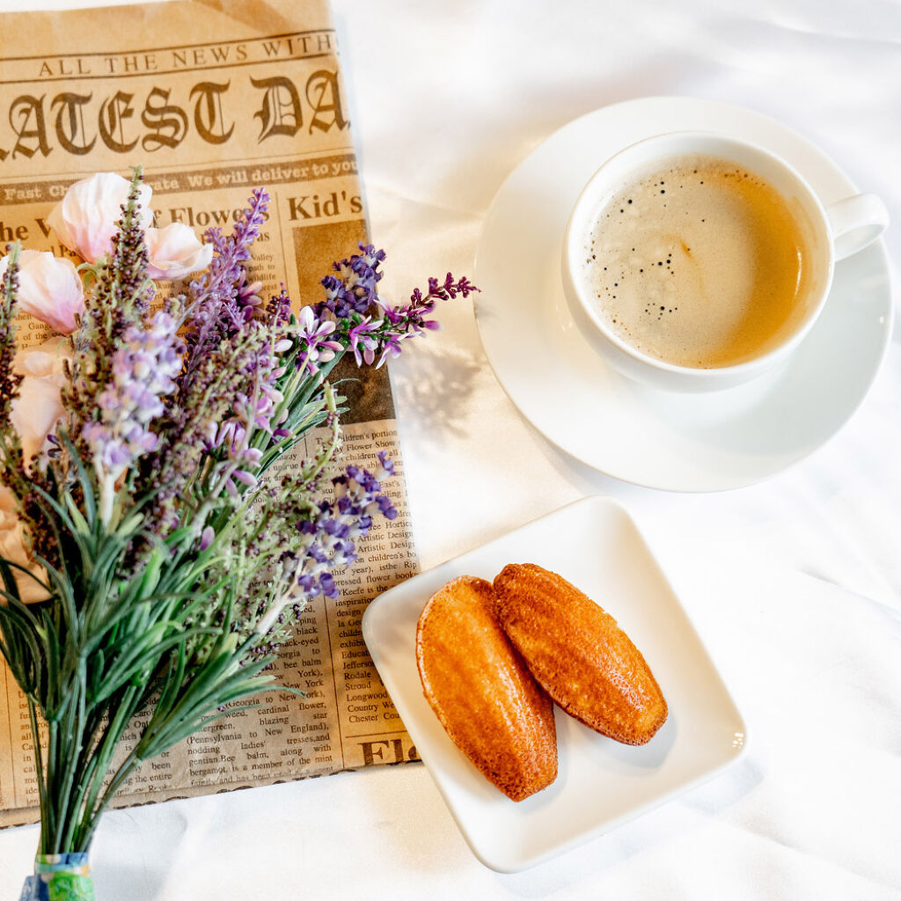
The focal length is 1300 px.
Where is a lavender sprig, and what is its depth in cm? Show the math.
Position in the image: (132, 403)
Opposite edges: (101, 520), (164, 312)
Span in the image = √((164 - 101)² + (520 - 312)²) = 217 px
Real span ≈ 6.0 cm
Distance = focal length × real span / span in the image = 1300 × 6.0 / 217 = 35.9 cm
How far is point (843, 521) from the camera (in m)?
0.509
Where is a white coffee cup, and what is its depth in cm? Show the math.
Position in the image: (758, 161)
Opposite edges: (564, 289), (883, 208)
Span in the image = √((883 - 564)² + (289 - 208)²) = 329 px
Real span ≈ 11.3 cm
Distance = focal length × real span / span in the image = 1300 × 11.3 / 329 = 44.7 cm
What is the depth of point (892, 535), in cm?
50.8
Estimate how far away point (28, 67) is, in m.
0.499
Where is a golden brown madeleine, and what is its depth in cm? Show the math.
Position in the image: (485, 689)
Opposite edges: (440, 590), (533, 792)
Span in the image = √((533 - 440)² + (792 - 590)²) = 222 px
Real span ≈ 7.8 cm
Distance = focal length × real span / span in the image = 1300 × 7.8 / 222 = 45.7 cm
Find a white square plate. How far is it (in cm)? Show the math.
Position in the image: (582, 751)
Opposite edges: (558, 511), (579, 843)
Span in the image = √((579 - 558)² + (843 - 511)²) = 333 px
Real span ≈ 12.2 cm
Distance = focal length × real span / span in the image = 1300 × 12.2 / 333 = 47.6 cm
